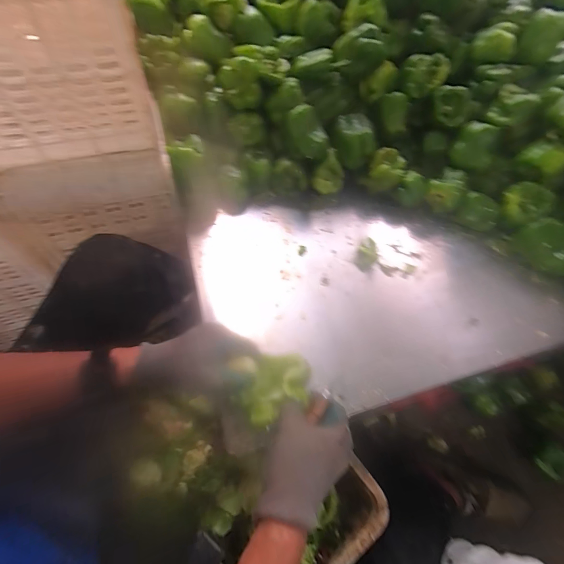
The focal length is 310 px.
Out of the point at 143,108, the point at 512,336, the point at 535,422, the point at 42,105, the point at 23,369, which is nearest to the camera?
the point at 23,369

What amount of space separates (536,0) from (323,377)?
94.1 cm

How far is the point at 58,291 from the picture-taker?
449 mm

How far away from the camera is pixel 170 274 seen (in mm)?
595

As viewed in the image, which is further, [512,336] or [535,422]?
[535,422]

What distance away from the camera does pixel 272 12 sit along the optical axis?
611 mm

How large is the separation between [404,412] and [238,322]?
0.575 metres

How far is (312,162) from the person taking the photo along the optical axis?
62.6cm

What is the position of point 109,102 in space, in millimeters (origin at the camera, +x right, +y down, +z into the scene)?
(-254, -264, 454)

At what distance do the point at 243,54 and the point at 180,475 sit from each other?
2.571ft

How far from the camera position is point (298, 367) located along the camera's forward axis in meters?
0.426

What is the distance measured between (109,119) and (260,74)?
0.943 feet

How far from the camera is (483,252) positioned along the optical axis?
25.77 inches

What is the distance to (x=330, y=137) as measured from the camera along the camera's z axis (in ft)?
2.029

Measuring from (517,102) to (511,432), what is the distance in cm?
79.2

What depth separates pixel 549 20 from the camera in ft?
1.960

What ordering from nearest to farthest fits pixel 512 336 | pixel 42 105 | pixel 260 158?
pixel 42 105 → pixel 512 336 → pixel 260 158

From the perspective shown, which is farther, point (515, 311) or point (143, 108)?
point (515, 311)

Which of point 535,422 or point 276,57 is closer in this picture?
point 276,57

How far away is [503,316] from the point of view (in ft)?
1.853

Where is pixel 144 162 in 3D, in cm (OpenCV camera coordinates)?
(-24.6, -21.4, 55.3)

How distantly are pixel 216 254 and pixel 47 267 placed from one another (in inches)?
14.13

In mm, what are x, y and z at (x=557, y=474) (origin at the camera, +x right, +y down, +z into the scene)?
(680, 475, 762)
